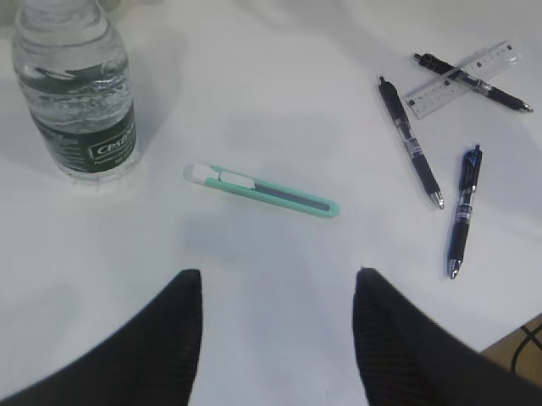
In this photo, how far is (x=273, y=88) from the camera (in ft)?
1.299

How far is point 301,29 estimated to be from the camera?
0.435 meters

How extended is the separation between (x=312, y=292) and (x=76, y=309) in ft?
0.554

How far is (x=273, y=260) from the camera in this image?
0.330 m

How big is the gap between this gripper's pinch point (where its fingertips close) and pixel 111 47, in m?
0.169

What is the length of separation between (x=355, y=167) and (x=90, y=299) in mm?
243

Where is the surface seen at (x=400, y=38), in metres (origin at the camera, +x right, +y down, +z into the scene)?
(0.143, -0.167, 0.466)

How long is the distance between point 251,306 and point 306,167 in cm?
13.1

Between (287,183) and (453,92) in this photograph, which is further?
(453,92)

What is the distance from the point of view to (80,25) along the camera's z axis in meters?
0.197

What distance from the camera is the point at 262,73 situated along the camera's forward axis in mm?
399

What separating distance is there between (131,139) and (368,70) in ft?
0.856

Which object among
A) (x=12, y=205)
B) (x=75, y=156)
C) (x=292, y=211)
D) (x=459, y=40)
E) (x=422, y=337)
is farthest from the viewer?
(x=459, y=40)

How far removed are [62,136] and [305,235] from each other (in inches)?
7.59

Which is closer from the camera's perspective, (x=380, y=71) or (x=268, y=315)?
(x=268, y=315)

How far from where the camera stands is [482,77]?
47.0cm

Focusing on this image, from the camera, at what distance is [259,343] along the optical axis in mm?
303

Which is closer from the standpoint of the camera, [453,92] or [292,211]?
[292,211]

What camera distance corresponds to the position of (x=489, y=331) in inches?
13.90

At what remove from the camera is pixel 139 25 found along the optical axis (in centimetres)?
38.6

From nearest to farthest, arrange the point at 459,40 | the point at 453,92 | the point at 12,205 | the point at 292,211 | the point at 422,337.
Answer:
the point at 422,337
the point at 12,205
the point at 292,211
the point at 453,92
the point at 459,40

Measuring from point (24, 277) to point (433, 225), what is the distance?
1.079ft

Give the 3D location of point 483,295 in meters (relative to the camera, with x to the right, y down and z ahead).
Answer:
(0.184, 0.093, 0.365)

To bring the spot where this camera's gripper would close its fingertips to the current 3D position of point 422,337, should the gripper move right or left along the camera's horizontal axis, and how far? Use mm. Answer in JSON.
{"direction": "right", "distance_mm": 27}

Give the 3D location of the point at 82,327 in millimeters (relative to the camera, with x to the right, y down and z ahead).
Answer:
(-126, 92, 279)

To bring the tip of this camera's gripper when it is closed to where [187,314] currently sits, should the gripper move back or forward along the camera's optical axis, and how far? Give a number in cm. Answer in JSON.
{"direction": "back", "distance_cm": 2.0}

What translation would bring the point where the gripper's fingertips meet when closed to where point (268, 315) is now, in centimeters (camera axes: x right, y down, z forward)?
(-0.4, 6.3, 19.2)
